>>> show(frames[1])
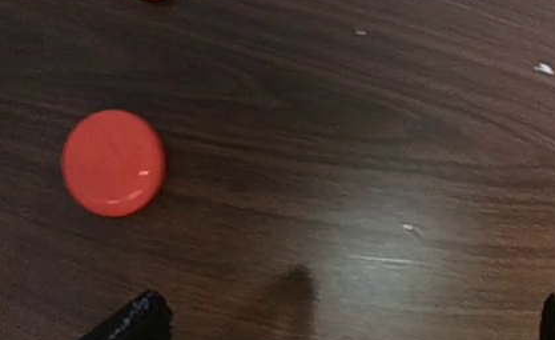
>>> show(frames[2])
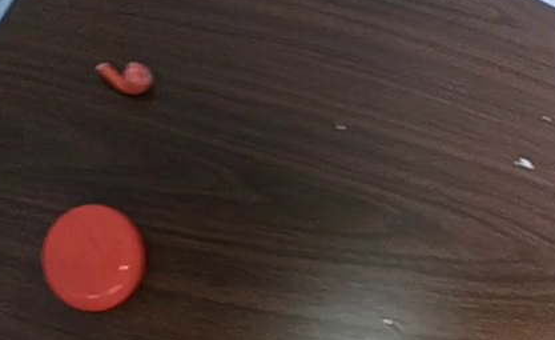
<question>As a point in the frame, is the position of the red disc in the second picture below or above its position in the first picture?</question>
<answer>below</answer>
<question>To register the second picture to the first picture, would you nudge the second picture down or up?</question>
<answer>up</answer>
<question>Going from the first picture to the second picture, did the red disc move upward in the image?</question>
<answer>no</answer>
